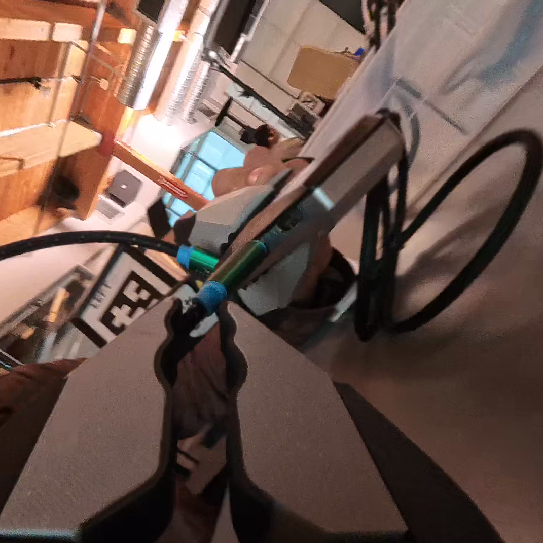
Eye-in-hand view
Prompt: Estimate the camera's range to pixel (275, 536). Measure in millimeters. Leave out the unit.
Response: 64

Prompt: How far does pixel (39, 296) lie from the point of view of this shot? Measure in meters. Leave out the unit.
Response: 4.463

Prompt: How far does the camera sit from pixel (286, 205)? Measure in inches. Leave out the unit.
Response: 5.7

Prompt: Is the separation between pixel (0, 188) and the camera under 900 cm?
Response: yep

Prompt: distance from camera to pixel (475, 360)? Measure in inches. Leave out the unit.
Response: 7.5

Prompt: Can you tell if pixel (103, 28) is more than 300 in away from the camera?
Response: nope

